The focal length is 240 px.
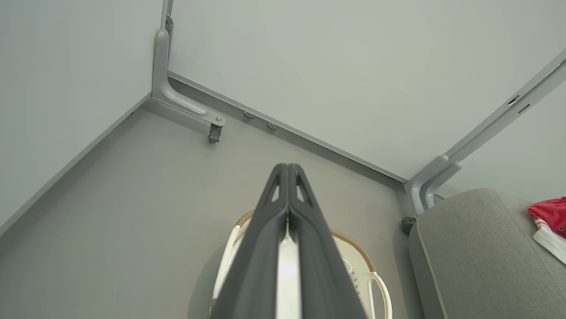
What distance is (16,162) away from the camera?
0.997 ft

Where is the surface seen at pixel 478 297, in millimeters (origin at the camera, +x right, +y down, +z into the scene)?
(399, 281, 471)

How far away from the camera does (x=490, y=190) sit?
587mm

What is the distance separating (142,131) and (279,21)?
1.528 ft

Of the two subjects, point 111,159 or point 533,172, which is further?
point 533,172

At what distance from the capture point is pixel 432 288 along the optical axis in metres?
0.573

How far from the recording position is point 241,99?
2.513 ft

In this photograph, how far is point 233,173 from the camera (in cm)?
68.0

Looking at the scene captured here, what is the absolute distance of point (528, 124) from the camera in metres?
0.717

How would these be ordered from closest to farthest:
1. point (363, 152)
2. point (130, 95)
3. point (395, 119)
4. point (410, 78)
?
point (130, 95) < point (410, 78) < point (395, 119) < point (363, 152)

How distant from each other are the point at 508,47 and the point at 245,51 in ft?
2.247

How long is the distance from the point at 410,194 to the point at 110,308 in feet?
3.001

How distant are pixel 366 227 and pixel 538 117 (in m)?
0.624

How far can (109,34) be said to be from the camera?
1.249ft

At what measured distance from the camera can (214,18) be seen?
2.013 ft

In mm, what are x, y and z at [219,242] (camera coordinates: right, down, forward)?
(-143, 187, 533)

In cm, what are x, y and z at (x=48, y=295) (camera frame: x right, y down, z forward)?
(-37.7, 21.9, 35.6)

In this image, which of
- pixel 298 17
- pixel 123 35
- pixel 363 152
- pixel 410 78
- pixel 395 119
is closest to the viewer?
pixel 123 35

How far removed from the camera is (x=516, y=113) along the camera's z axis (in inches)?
27.52

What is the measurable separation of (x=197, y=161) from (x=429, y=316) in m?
0.707

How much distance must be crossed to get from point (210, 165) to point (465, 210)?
669 mm

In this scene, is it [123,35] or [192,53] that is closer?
[123,35]
